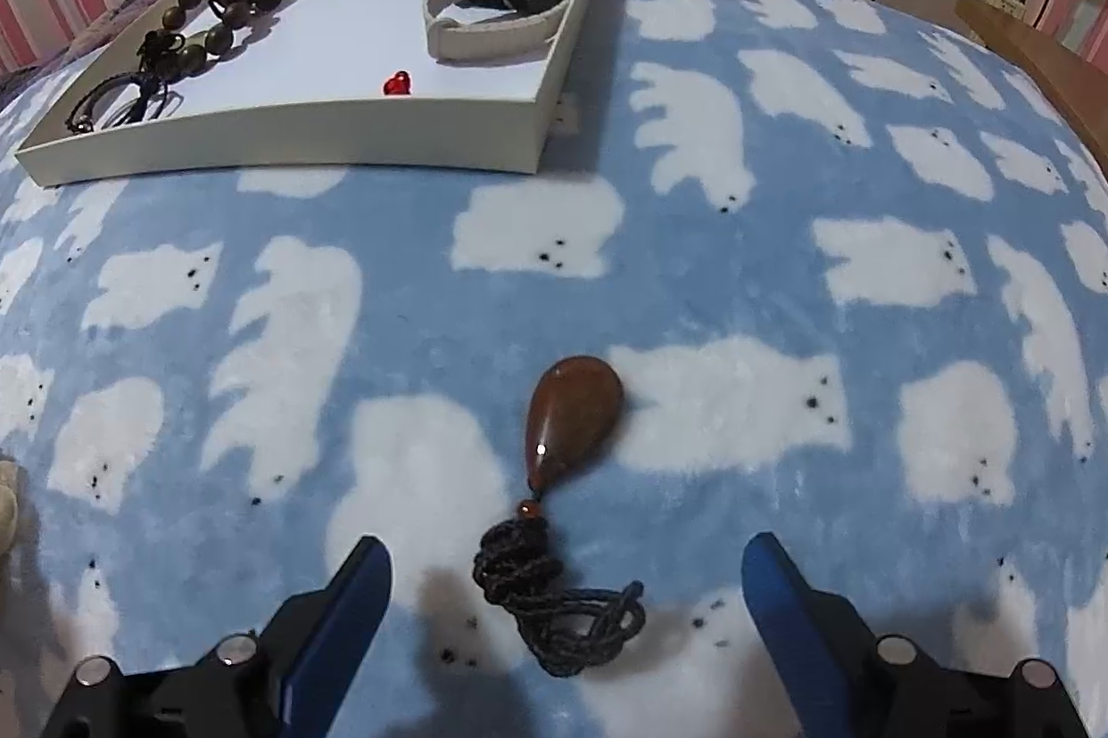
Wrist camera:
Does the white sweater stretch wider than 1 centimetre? no white sweater visible
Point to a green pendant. not visible
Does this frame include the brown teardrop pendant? yes
